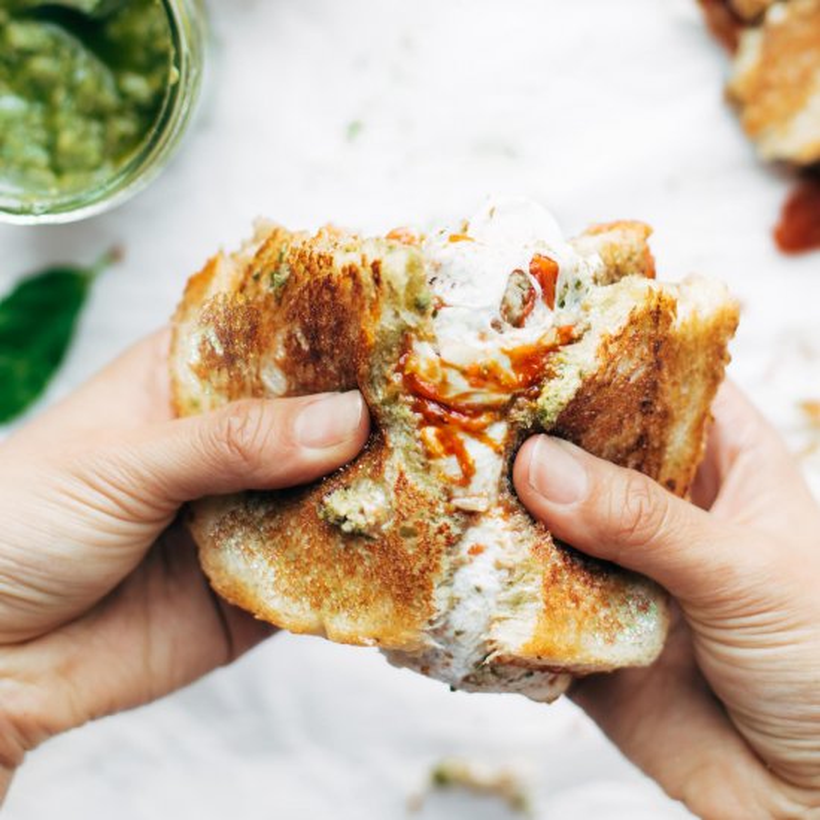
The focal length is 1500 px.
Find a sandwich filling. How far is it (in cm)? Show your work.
Position in the image: (473, 406)
Opposite edges: (464, 688), (509, 200)
Size in the image = sqrt((509 - 464)**2 + (688 - 200)**2) = 490 px
Physical size ~ 11.0 cm
Distance from the camera = focal length * physical size / size in the image = 1500 * 11.0 / 490 = 33.7 cm
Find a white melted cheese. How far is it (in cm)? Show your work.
Position in the image: (479, 318)
Opposite edges: (455, 503), (515, 199)
Size in the image = sqrt((515 - 455)**2 + (503 - 199)**2) = 310 px
Physical size ~ 6.9 cm
Distance from the camera = focal length * physical size / size in the image = 1500 * 6.9 / 310 = 33.4 cm
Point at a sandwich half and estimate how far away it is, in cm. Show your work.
Position in the image: (452, 433)
Opposite edges: (179, 410), (707, 410)
Size in the image = 707 - 179 = 528 px
Physical size ~ 12.2 cm
Distance from the camera = focal length * physical size / size in the image = 1500 * 12.2 / 528 = 34.7 cm
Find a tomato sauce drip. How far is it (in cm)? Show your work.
Position in the image: (473, 413)
Opposite edges: (433, 428), (573, 330)
Size in the image = sqrt((573 - 433)**2 + (428 - 330)**2) = 171 px
Physical size ~ 3.9 cm
Distance from the camera = focal length * physical size / size in the image = 1500 * 3.9 / 171 = 34.2 cm
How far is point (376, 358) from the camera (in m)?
0.340
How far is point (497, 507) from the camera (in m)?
0.345
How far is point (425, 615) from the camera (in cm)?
34.6
